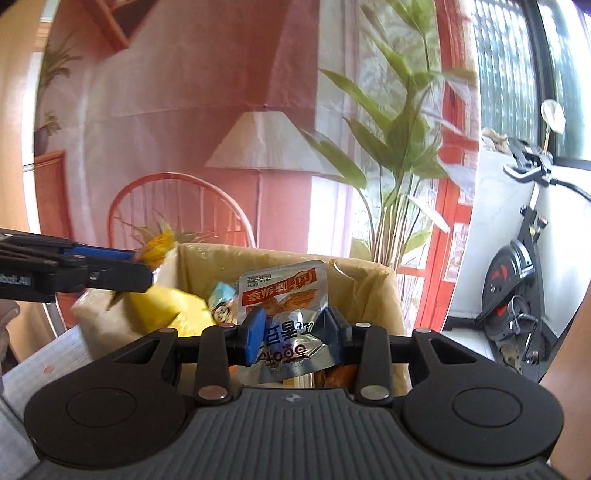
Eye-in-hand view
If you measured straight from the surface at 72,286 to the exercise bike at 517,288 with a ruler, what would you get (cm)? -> 132.5 centimetres
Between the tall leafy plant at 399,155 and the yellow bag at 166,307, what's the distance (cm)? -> 49.6 centimetres
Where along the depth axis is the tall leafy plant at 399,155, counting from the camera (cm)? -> 51.2 centimetres
